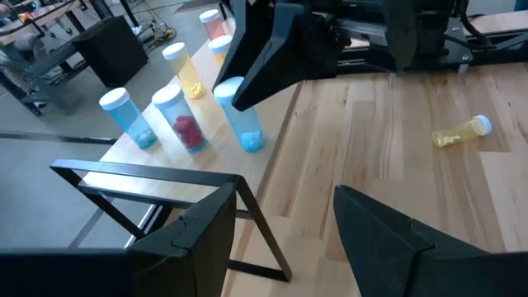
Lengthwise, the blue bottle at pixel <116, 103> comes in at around 2.5 inches.
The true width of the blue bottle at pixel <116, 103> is 0.9 inches.
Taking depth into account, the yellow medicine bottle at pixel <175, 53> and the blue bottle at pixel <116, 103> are 3.4 inches apart.
